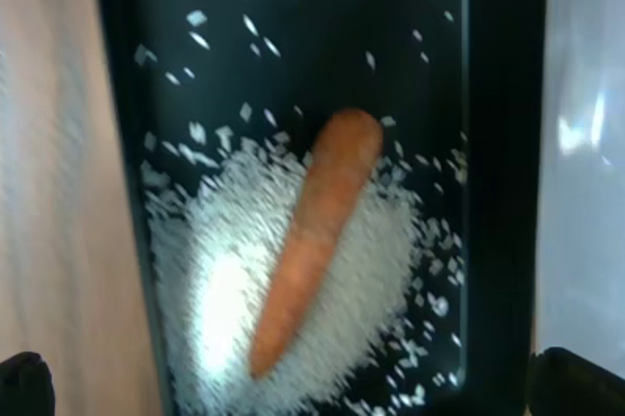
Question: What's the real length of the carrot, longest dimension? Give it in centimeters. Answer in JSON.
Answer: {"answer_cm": 13}

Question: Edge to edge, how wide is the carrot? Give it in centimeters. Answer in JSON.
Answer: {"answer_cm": 2}

